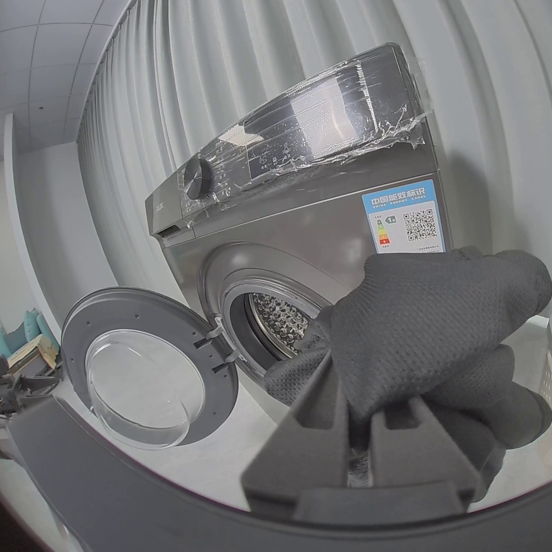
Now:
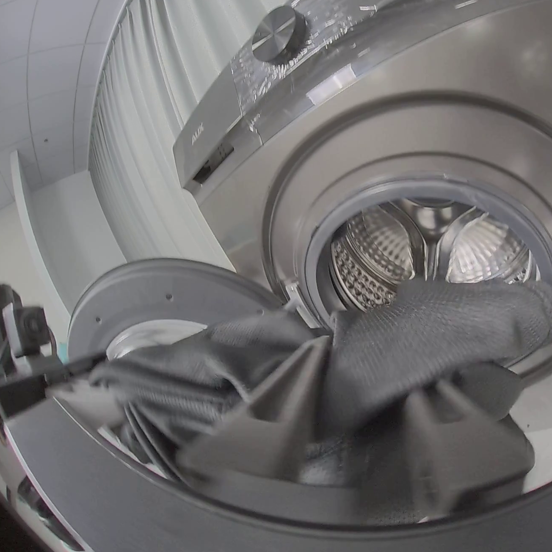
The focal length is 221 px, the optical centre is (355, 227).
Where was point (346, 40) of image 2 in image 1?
[230, 201]
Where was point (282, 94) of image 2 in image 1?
[202, 215]
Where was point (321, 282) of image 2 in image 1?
[236, 321]
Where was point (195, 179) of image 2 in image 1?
[158, 234]
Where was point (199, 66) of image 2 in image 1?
[186, 87]
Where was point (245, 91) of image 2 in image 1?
[183, 201]
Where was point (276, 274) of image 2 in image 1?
[210, 309]
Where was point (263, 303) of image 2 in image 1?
[197, 328]
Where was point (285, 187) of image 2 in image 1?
[210, 263]
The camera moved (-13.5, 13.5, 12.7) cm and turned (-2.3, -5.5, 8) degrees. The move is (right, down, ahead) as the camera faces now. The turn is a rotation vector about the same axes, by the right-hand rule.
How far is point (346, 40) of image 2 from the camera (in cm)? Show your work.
Same point in image 1: (230, 201)
Lens distortion: too large to triangulate
Depth ≈ 15.2 cm
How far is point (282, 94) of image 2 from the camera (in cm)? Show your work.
Same point in image 1: (202, 215)
Lens distortion: too large to triangulate
Depth ≈ 19.4 cm
